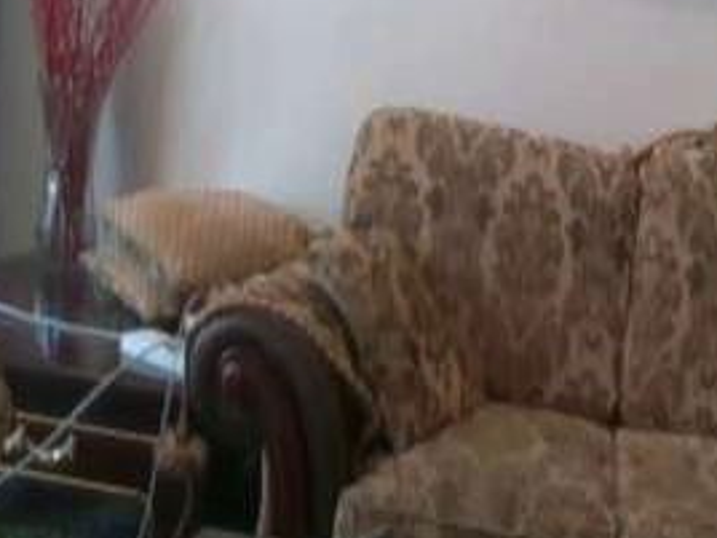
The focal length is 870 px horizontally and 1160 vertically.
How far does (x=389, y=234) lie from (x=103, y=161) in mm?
1041

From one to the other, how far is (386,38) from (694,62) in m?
0.88

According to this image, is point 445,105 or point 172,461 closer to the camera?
point 172,461

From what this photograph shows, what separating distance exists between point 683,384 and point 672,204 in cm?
34.6

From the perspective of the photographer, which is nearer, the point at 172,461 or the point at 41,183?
the point at 172,461

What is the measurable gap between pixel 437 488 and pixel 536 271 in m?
0.64

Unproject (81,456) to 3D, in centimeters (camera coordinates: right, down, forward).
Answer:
(-55.4, 29.2, 197.4)

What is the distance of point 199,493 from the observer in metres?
1.87

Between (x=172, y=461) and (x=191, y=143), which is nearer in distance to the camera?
(x=172, y=461)

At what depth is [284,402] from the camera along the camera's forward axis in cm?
174.0

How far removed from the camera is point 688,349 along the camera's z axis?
2058mm

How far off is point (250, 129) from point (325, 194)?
258mm

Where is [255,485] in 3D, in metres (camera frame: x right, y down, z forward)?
(-0.193, 0.323, 1.818)

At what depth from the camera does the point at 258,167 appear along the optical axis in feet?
8.73

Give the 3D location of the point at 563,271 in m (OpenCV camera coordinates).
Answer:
(0.514, 0.005, 2.146)

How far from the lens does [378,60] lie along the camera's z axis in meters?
2.55

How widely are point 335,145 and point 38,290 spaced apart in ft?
2.64

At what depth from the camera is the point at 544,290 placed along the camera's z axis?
2150 mm

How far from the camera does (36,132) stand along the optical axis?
281.2cm

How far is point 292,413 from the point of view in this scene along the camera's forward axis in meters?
1.74

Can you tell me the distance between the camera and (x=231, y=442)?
1.80 meters
